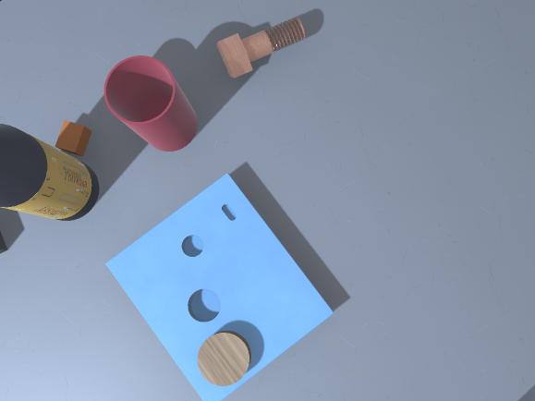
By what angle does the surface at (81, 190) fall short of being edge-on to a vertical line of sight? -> 0 degrees
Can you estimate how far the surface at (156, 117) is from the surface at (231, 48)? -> 99 mm
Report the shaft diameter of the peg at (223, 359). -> 40 mm
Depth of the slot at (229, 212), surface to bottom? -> 4 mm
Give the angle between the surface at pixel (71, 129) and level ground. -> 0 degrees
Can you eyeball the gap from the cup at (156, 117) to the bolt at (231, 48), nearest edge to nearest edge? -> 41 mm
